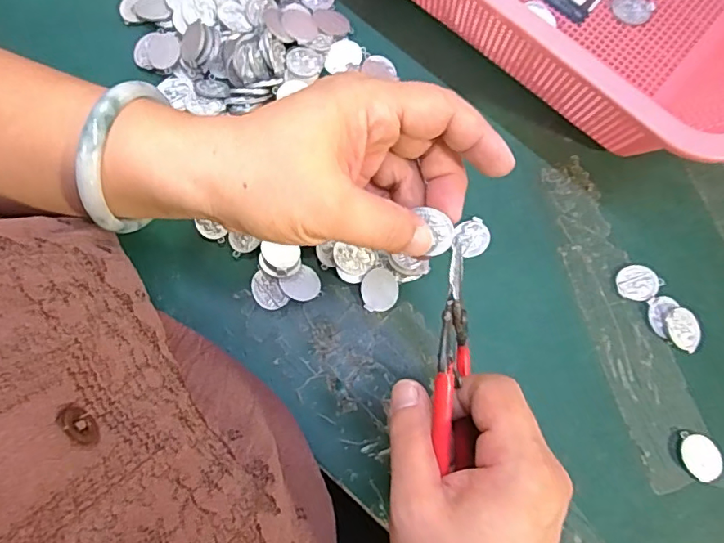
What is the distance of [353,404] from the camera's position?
0.296 metres

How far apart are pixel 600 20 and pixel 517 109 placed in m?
0.084

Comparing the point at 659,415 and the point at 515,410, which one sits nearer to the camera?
the point at 515,410

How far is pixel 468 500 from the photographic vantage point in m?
0.204

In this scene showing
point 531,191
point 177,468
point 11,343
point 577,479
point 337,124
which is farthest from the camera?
point 531,191

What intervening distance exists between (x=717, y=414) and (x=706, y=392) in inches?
0.53

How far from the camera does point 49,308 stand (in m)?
0.166

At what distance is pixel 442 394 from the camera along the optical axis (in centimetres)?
22.0

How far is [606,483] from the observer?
11.87 inches

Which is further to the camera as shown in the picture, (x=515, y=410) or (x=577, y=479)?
(x=577, y=479)

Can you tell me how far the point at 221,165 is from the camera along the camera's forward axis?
7.68 inches

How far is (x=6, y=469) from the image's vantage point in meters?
0.133

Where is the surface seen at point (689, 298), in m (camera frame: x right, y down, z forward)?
(0.195, 0.016, 0.326)

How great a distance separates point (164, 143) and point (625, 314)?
10.90 inches

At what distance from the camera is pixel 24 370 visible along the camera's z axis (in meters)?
0.147

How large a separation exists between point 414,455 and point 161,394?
0.344 ft

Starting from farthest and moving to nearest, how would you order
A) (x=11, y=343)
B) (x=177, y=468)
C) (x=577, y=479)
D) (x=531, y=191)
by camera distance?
(x=531, y=191) > (x=577, y=479) > (x=177, y=468) > (x=11, y=343)

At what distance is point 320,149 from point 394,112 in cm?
3.3

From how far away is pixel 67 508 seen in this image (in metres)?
0.140

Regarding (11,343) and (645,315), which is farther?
(645,315)

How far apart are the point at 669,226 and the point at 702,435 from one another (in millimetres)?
124

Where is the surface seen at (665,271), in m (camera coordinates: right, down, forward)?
(0.183, 0.000, 0.329)

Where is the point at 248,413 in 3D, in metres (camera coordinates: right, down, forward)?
(-0.055, 0.068, 0.243)
